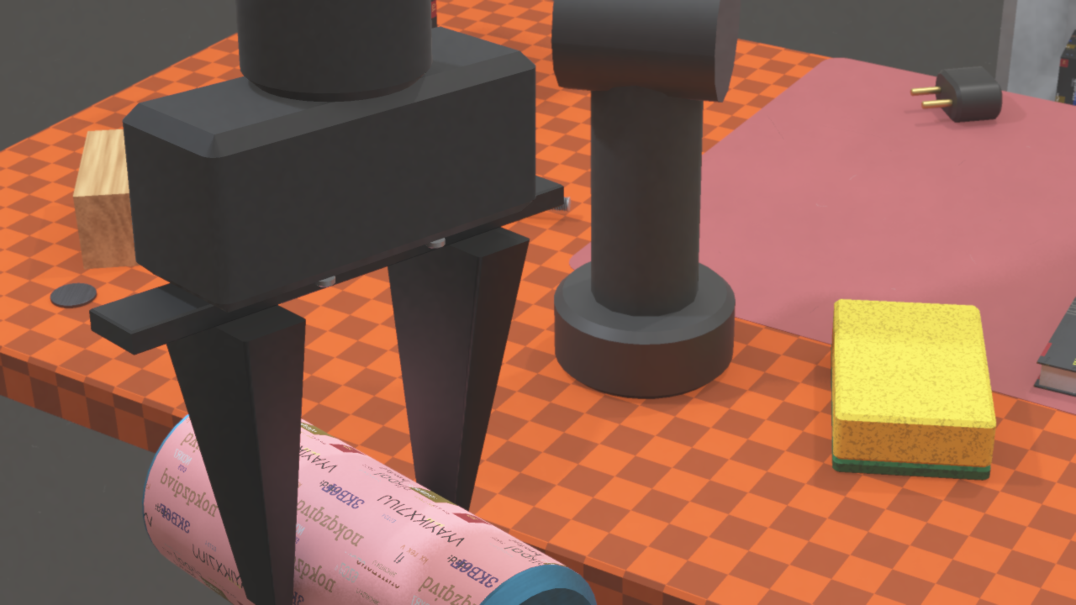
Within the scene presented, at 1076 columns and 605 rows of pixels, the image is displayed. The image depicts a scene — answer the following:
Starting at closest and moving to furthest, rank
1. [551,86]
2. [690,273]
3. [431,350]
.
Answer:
[431,350] → [690,273] → [551,86]

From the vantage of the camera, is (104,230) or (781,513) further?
(104,230)

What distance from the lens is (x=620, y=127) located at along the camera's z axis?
0.811m

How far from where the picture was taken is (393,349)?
900 millimetres

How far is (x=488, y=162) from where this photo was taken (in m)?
0.467

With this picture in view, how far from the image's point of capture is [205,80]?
1.185 metres

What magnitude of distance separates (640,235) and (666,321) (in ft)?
0.139

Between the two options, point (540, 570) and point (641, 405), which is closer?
point (540, 570)

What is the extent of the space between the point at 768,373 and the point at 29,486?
1243 mm

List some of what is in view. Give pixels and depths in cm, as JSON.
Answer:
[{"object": "sponge", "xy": [910, 391], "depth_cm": 80.6}, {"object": "coin", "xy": [73, 295], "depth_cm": 94.5}]

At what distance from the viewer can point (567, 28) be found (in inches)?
30.97

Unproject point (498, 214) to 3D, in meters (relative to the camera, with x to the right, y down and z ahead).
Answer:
(-0.010, -0.022, 0.477)

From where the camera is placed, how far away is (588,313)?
2.807 ft

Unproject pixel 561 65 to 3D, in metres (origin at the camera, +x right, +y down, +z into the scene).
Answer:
(0.010, -0.099, 0.797)

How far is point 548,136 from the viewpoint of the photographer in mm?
1105

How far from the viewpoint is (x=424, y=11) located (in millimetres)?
437

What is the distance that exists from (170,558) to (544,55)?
72.4cm

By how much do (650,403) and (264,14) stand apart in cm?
45.6
